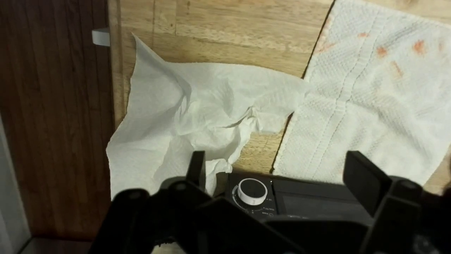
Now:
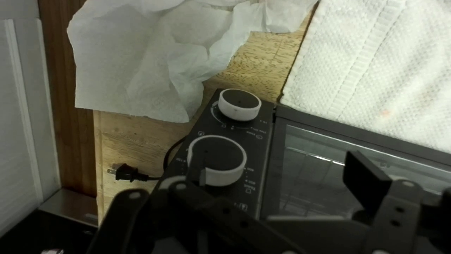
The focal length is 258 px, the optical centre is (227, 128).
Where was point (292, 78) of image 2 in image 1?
[279, 157]
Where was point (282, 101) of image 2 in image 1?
[273, 173]
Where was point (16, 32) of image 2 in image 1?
out of view
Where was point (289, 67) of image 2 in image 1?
[276, 150]
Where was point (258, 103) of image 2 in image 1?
[265, 190]
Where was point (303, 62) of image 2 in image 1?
[285, 148]
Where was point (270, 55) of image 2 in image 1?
[262, 145]
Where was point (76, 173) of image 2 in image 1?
[48, 219]
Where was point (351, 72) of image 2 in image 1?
[317, 150]
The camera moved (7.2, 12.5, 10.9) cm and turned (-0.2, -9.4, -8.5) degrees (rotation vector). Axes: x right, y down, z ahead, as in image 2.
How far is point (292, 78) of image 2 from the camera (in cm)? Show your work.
In image 1: (279, 157)
Lens distortion: small
Without the rotation = (279, 157) rotated by (0.2, 9.4, 8.5) degrees = (320, 168)
Disparity in y = 168 - 78 = 90 px
Pixels from centre = 168 - 128 = 40 px
Depth = (focal length × move down - pixels from centre × move ahead) / disparity = (258 × 12.5 - 40 × 10.9) / 90 = (3225 - 436) / 90 = 2789 / 90 = 31.0 cm
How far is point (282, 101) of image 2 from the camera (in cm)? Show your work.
In image 1: (273, 173)
Lens distortion: small
Without the rotation = (273, 173) rotated by (0.2, 9.4, 8.5) degrees = (311, 184)
Disparity in y = 184 - 101 = 83 px
Pixels from centre = 184 - 128 = 56 px
Depth = (focal length × move down - pixels from centre × move ahead) / disparity = (258 × 12.5 - 56 × 10.9) / 83 = (3225 - 610.4) / 83 = 2614.6 / 83 = 31.5 cm
